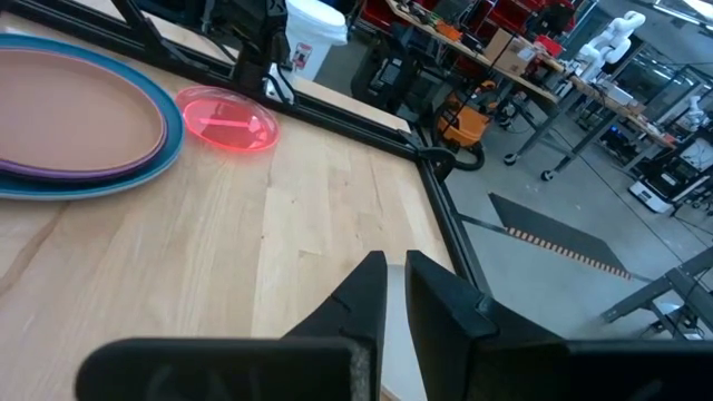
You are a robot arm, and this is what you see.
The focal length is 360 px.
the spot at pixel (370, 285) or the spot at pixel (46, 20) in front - The spot at pixel (370, 285)
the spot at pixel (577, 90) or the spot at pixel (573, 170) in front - The spot at pixel (577, 90)
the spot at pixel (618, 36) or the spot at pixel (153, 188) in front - The spot at pixel (153, 188)
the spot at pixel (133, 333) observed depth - 29 centimeters
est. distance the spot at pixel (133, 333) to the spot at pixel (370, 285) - 29 centimeters
